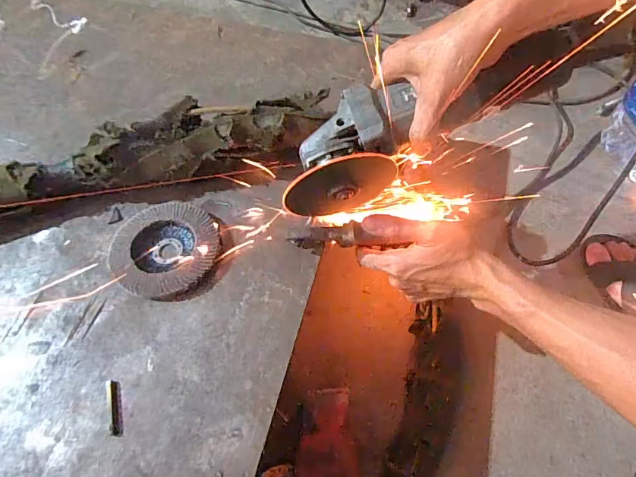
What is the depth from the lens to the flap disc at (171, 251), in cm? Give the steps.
Edge pixels: (108, 251), (220, 251)
Actual size across the line of sight ≈ 10.7 cm
Size in pixels = 220 − 108 = 112 px
Focal length ≈ 430 px
Depth = focal length × actual size ÷ size in pixels = 430 × 10.7 ÷ 112 = 41.1 cm
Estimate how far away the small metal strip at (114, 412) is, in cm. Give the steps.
Edge pixels: (113, 380), (116, 437)
Actual size across the line of sight ≈ 4.6 cm
Size in pixels = √((116 − 113)² + (437 − 380)²) = 57 px
Depth = focal length × actual size ÷ size in pixels = 430 × 4.6 ÷ 57 = 34.7 cm
